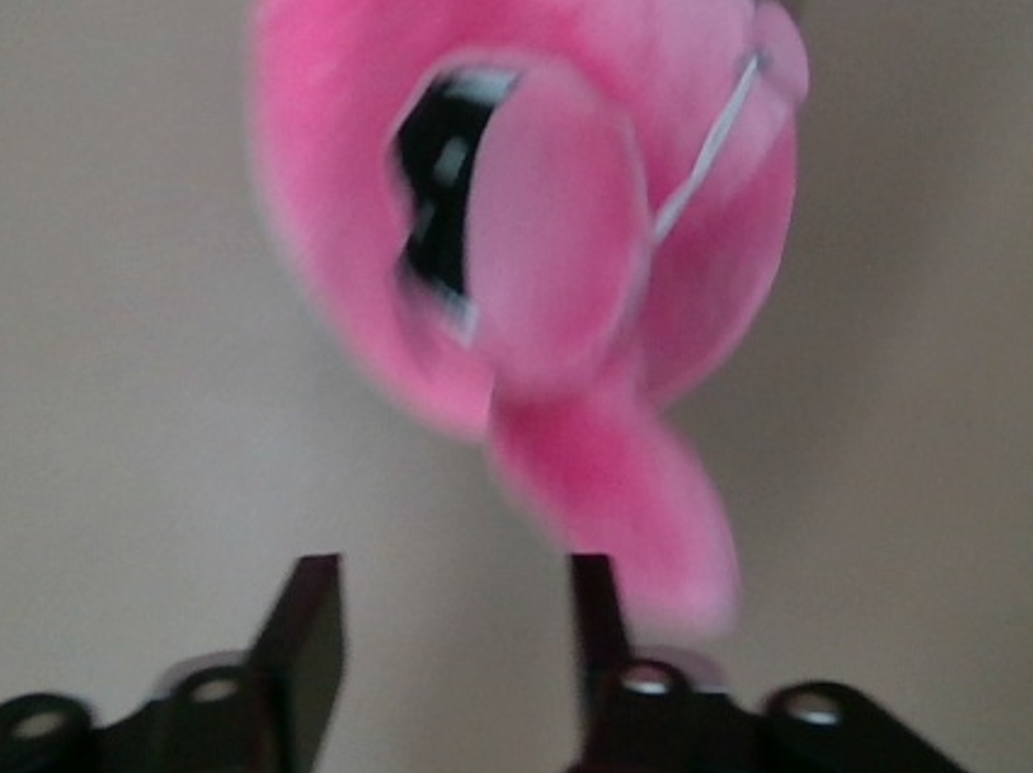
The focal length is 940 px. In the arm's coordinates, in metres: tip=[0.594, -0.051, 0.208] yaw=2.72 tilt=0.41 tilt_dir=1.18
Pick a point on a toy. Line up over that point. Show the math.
Toy: pixel (495, 214)
Spot straight below the gripper: (470, 141)
Gap right in the picture ≈ 0.009 m
Gap up in the picture ≈ 0.022 m, after correcting for the viewing angle (in raw pixels, the point is below the landing spot)
Picture right, in the arm's axes = (cos(yaw), sin(yaw)) = (cos(2.72), sin(2.72)) = (-0.912, 0.409)
Picture up, in the arm's axes = (-sin(yaw), cos(yaw)) = (-0.409, -0.912)
Move = gap right · picture right + gap up · picture up = 0.009 · (-0.912, 0.409) + 0.022 · (-0.409, -0.912) = (-0.017, -0.016) m
New position = tip + move = (0.594, -0.051) + (-0.017, -0.016) = (0.577, -0.067) m
Length of the move = √((-0.017)² + (-0.016)²) = 0.023 m
Lined up before moving (within 0.02 m)? 0.023 ≥ 0.02, so no
